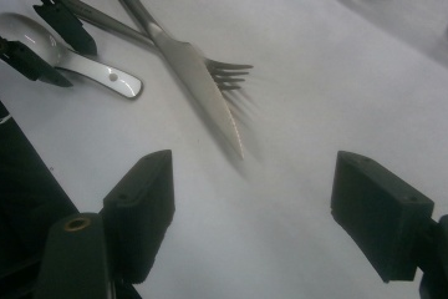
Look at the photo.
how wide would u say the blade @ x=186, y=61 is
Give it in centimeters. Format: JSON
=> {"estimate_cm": 1.6}
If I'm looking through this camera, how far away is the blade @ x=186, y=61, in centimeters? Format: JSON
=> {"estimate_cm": 19.0}
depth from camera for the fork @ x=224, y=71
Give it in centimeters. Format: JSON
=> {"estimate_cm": 19.8}
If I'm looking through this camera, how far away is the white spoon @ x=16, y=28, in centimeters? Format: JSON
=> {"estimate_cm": 21.1}
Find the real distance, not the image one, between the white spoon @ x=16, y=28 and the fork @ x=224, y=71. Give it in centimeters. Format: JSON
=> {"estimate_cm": 16.9}
